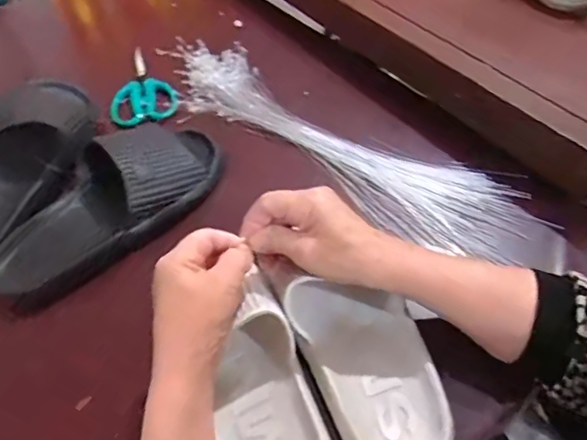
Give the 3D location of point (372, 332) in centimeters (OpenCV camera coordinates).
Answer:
(6.8, 9.6, 44.3)

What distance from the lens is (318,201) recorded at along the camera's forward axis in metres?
0.396

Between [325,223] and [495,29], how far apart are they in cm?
37.2

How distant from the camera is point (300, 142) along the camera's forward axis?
612 millimetres

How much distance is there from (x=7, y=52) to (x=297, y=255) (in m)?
2.150

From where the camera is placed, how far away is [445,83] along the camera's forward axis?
585mm

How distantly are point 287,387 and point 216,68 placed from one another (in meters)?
0.467

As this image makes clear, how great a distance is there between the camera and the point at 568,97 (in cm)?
53.2

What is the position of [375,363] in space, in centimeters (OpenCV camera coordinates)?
(6.8, 11.8, 42.5)

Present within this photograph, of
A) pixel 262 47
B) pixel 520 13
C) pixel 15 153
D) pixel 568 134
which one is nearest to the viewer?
pixel 568 134

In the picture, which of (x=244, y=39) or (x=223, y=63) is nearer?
(x=223, y=63)

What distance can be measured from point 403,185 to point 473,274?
0.182 metres

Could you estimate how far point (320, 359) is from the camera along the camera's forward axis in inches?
16.83

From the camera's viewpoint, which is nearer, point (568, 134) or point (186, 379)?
point (186, 379)

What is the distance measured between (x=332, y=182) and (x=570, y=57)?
0.315 metres

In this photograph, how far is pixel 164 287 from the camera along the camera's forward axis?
1.205 feet

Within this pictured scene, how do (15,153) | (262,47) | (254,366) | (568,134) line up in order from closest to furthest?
(254,366)
(568,134)
(15,153)
(262,47)

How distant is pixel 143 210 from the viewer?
1.758 ft

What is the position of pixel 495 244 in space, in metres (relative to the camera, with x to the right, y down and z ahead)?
(0.204, 0.025, 0.509)

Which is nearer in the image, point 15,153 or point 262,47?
point 15,153

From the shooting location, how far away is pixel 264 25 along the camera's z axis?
0.801 metres

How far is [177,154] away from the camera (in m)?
0.550

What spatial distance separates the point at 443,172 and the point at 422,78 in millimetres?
130
